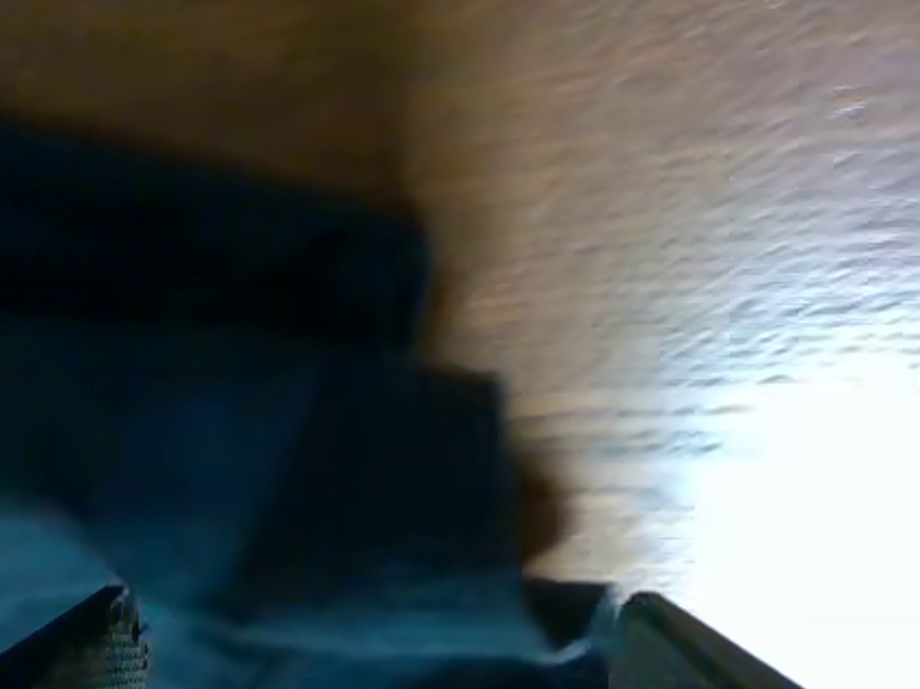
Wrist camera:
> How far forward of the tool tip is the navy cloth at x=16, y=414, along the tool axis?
2.3 in
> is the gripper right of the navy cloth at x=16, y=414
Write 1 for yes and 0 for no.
1
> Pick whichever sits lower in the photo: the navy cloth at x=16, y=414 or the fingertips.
the fingertips
